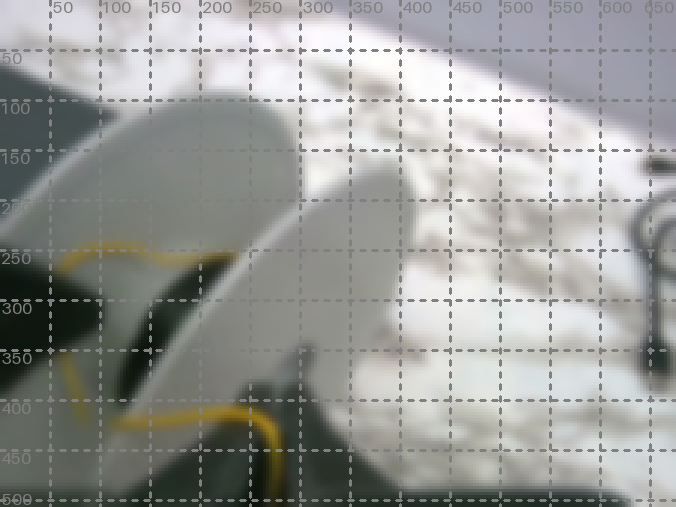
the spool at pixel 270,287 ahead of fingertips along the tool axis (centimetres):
2.8
